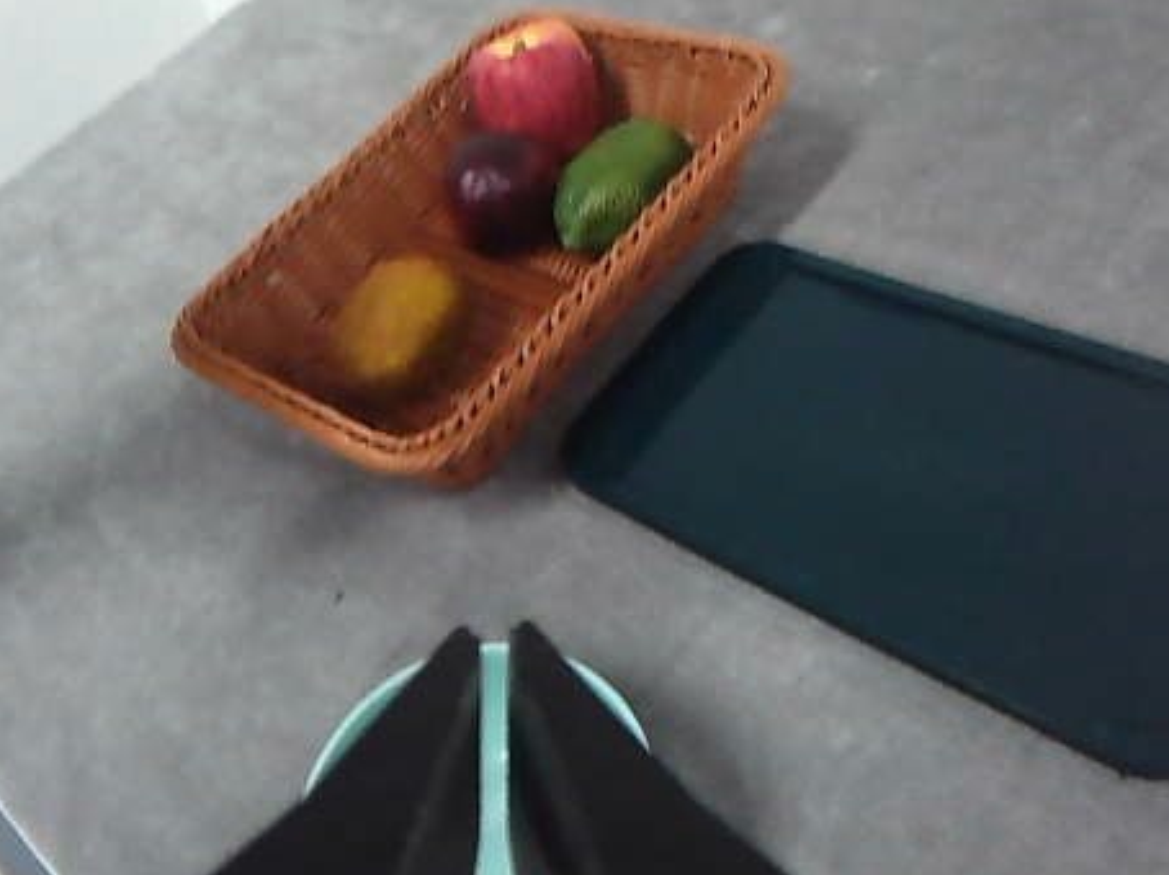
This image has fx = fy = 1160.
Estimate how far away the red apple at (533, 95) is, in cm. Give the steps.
Real size ≈ 6.6 cm
Edge pixels: (480, 123), (593, 66)
Size in the image = √((593 - 480)² + (123 - 66)²) = 127 px
Depth = focal length × real size / size in the image = 1160 × 6.6 / 127 = 60.3 cm
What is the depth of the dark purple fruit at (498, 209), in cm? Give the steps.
Real size ≈ 6.0 cm
Edge pixels: (494, 254), (506, 133)
Size in the image = √((506 - 494)² + (254 - 133)²) = 122 px
Depth = focal length × real size / size in the image = 1160 × 6.0 / 122 = 57.0 cm
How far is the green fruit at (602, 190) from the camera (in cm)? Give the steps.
Real size ≈ 7.3 cm
Edge pixels: (560, 233), (667, 126)
Size in the image = √((667 - 560)² + (233 - 126)²) = 151 px
Depth = focal length × real size / size in the image = 1160 × 7.3 / 151 = 56.1 cm
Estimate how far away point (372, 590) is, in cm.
50.4
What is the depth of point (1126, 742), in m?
0.371
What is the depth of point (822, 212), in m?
0.577
